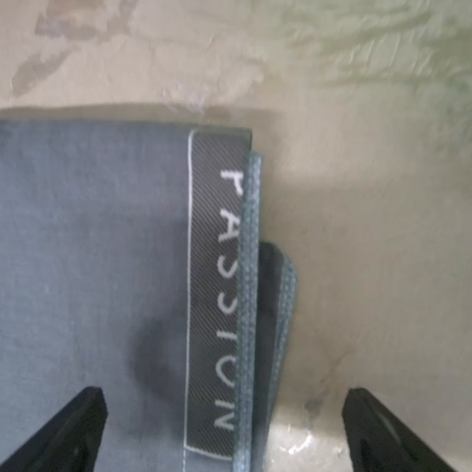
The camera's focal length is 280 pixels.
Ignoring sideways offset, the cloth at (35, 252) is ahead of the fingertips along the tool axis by 3.8 cm.
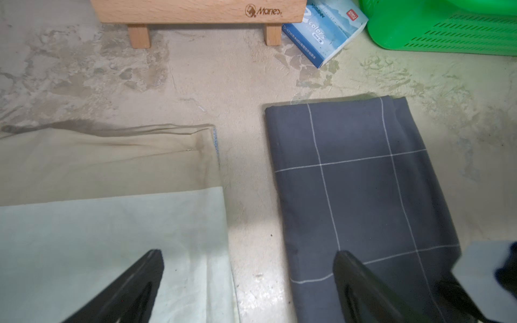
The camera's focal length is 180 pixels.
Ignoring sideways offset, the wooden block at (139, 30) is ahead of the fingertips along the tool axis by 16.4 cm.
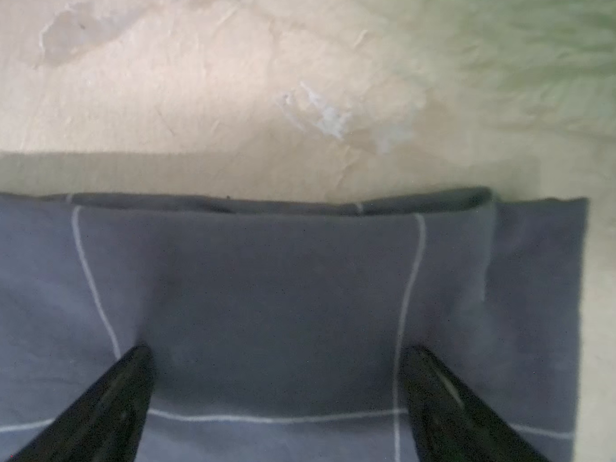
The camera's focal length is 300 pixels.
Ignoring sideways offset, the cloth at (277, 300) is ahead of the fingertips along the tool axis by 1.0 cm.
